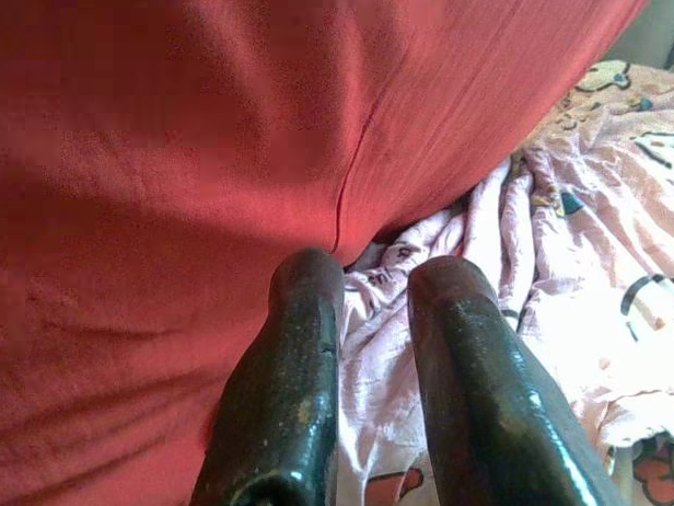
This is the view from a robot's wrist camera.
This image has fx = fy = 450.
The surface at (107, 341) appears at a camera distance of 13.6 cm.
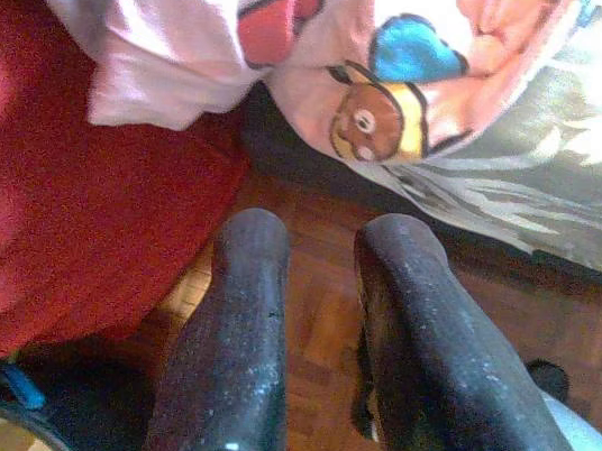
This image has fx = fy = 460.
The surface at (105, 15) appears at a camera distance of 21.9 cm.
